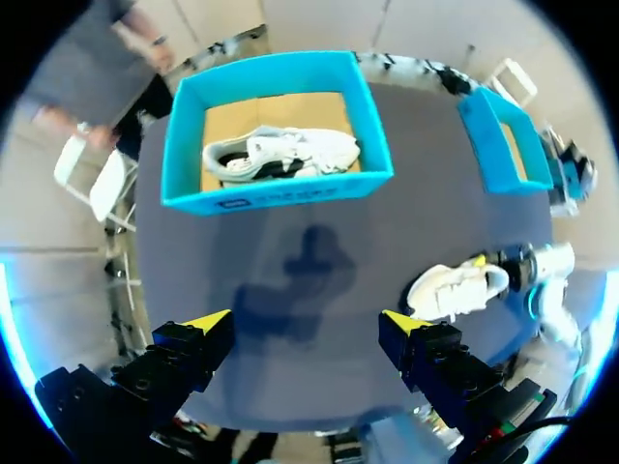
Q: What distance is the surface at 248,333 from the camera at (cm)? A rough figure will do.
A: 41 centimetres.
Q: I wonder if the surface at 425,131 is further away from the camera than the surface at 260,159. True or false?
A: True.
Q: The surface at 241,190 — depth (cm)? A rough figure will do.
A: 28 centimetres.
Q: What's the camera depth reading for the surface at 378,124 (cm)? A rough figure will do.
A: 28 centimetres.
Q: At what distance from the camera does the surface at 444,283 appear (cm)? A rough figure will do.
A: 36 centimetres.
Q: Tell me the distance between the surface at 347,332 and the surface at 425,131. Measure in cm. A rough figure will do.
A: 54 centimetres.
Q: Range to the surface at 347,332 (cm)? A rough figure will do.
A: 41 centimetres.
